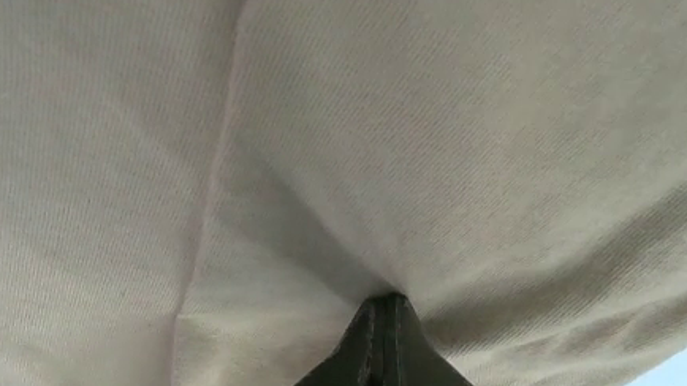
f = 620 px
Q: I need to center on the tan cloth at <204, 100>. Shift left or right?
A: Left
